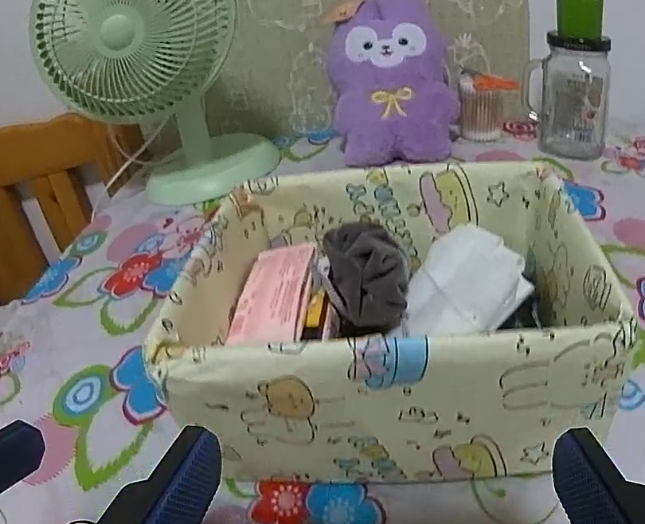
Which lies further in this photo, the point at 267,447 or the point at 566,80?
the point at 566,80

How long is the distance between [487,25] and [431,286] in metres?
0.460

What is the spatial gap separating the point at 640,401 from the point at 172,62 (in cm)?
46.4

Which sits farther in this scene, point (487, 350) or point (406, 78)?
point (406, 78)

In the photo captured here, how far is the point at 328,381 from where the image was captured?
0.172 m

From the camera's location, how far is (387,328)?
264 millimetres

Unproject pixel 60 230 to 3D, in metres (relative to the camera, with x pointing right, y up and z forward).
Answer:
(-0.465, 0.063, 0.781)

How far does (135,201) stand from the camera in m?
0.581

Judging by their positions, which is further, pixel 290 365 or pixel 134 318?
pixel 134 318

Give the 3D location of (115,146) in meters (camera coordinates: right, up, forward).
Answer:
(-0.305, 0.172, 0.663)

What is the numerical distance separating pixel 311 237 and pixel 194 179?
27.6cm

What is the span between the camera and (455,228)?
27.1 centimetres

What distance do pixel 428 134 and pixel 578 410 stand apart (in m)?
0.388

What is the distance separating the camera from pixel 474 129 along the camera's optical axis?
0.558 metres

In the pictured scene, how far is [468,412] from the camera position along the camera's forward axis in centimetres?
17.8

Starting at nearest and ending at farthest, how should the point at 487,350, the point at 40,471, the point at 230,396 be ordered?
the point at 487,350
the point at 230,396
the point at 40,471

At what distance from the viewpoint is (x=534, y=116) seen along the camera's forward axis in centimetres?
51.7

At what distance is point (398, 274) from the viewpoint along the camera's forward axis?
0.842 feet

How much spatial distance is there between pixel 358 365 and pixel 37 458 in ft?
0.396

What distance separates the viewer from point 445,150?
520 mm

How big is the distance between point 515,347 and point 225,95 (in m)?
0.599

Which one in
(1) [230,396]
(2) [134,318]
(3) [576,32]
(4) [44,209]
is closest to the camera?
(1) [230,396]

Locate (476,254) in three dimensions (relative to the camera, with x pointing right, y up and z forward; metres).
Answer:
(0.080, 0.005, 0.248)
